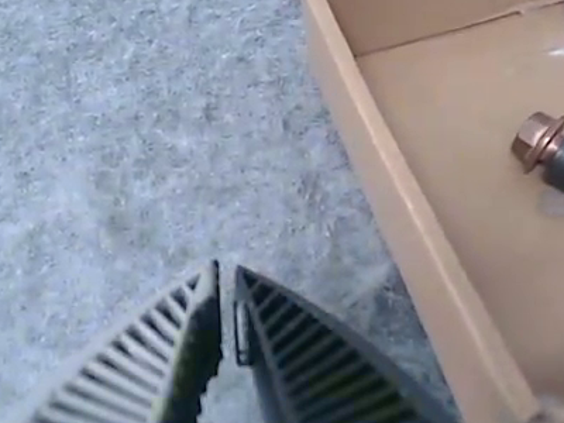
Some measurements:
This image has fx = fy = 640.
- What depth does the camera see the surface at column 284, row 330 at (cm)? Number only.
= 11.2
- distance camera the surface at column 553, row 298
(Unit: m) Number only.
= 0.211
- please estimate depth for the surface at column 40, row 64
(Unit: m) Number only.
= 0.305
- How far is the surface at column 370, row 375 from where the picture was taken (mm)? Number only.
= 100
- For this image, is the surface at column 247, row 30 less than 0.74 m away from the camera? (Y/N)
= Y
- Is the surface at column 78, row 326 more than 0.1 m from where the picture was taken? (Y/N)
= Y
